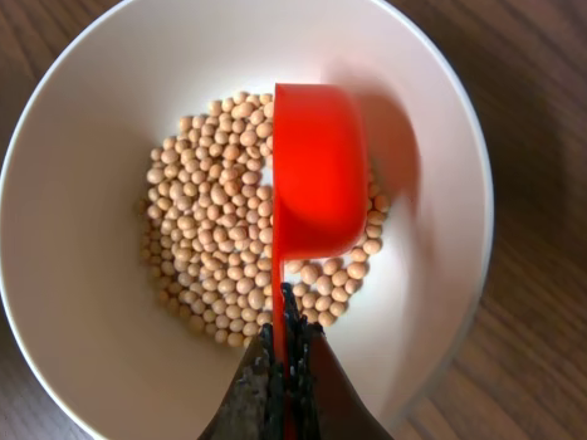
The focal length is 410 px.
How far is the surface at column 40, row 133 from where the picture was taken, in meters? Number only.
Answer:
0.151
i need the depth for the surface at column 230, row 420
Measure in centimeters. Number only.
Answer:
6.4
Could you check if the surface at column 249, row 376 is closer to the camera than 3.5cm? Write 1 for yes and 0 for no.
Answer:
0
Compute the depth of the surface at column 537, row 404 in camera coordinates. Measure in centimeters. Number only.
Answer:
19.9
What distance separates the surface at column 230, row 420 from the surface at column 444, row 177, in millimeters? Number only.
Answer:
101
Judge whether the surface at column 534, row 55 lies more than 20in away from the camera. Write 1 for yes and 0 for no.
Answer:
0
